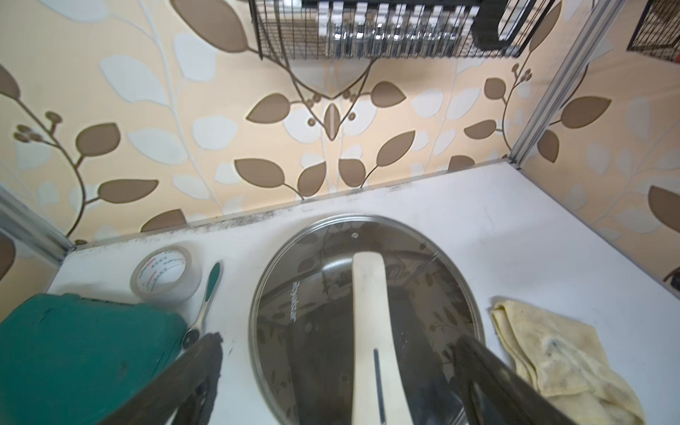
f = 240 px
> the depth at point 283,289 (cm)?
36.4 cm
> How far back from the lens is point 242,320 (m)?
0.399 m
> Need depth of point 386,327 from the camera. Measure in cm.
25.1 cm
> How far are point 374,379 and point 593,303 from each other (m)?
0.478 m
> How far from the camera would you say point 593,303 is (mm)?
431 mm
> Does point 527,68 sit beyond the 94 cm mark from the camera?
no
